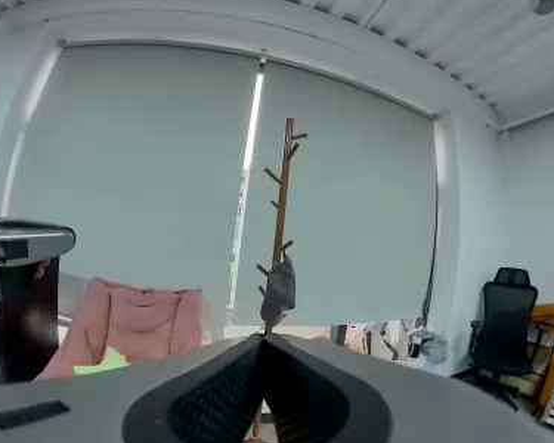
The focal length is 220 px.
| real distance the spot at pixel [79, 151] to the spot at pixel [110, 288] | 102 cm |
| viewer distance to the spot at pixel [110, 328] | 95 cm |
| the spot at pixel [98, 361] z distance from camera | 81 cm |
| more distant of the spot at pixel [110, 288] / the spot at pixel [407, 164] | the spot at pixel [407, 164] |
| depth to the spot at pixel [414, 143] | 201 cm |
